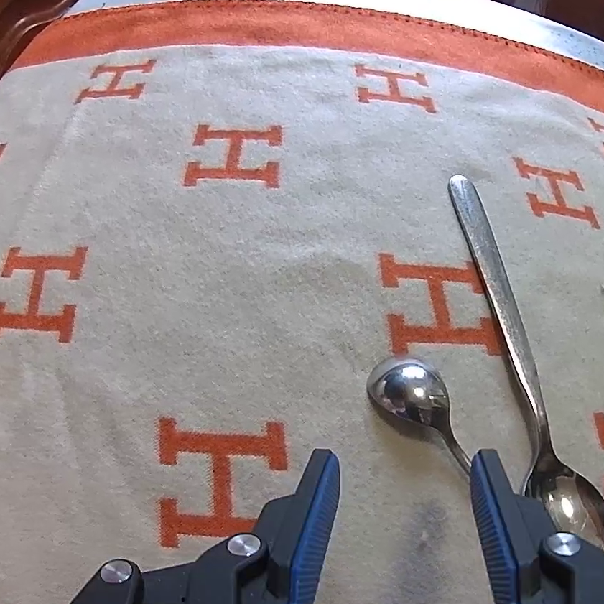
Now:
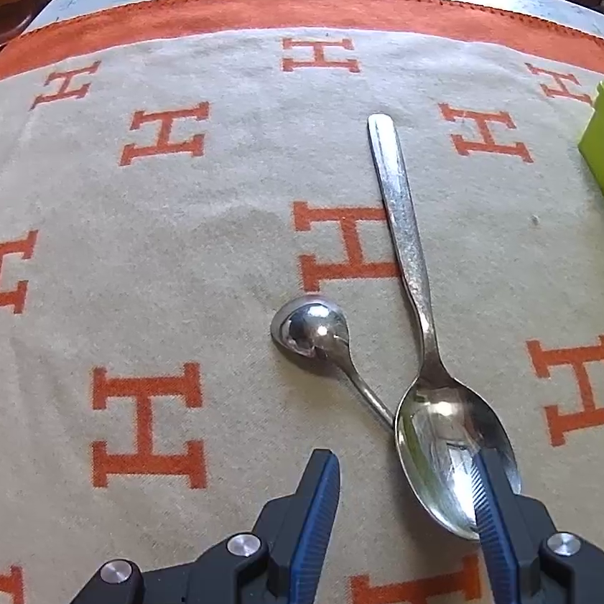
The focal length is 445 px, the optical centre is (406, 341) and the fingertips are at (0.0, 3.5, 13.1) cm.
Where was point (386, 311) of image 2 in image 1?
[473, 379]
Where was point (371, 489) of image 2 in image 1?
[456, 554]
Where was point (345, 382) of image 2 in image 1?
[442, 449]
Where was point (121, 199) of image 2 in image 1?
[187, 225]
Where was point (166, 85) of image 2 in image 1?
[233, 98]
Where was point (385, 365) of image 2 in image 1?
[471, 434]
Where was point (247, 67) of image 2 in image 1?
[320, 91]
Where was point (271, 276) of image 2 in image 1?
[360, 333]
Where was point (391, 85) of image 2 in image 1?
[468, 131]
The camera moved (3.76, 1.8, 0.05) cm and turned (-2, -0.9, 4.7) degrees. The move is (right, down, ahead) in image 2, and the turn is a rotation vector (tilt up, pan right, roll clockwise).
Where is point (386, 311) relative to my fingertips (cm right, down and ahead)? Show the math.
Same point in image 1: (473, 379)
Lens distortion: small
With the camera's turn undone = (473, 379) rotated by (2, 0.9, -4.7) degrees = (482, 358)
Parallax in x = 482 − 386 = 96 px
Pixels from centre = 482 − 406 = 76 px
Depth = (focal length × move right − pixels from centre × move ahead) / parallax = (445 × 3.76 − 76 × 0.05) / 96 = (1673.2 − 3.8) / 96 = 1669.4 / 96 = 17.4 cm
Right of the camera = (x − centre x) × depth / focal length = (386 − 406) × 17.4 / 445 = -0.8 cm
Down from the camera = (y − centre y) × depth / focal length = (311 − 341) × 17.4 / 445 = -1.2 cm
From the fingertips = (right, down, depth) − fingertips = (-0.8, -1.2, 17.4) − (0.0, 3.5, 13.1) = (-0.8, -4.7, 4.3) cm
If I closed now, would that point be between the fingertips? no
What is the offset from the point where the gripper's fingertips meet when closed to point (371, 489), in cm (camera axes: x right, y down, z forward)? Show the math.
Same point in image 1: (456, 554)
Lens distortion: noticeable, but triangulation still works here
With the camera's turn undone = (456, 554) rotated by (2, 0.9, -4.7) degrees = (479, 531)
Parallax in x = 479 − 371 = 108 px
Pixels from centre = 479 − 406 = 73 px
Depth = (focal length × move right − pixels from centre × move ahead) / parallax = (445 × 3.76 − 73 × 0.05) / 108 = (1673.2 − 3.65) / 108 = 1669.55 / 108 = 15.5 cm
Right of the camera ≈ -1.3 cm
Down from the camera ≈ 5.4 cm
From the fingertips = (right, down, depth) − fingertips = (-1.3, 5.4, 15.5) − (0.0, 3.5, 13.1) = (-1.3, 1.9, 2.4) cm
If I closed now, would that point be between the fingertips? no
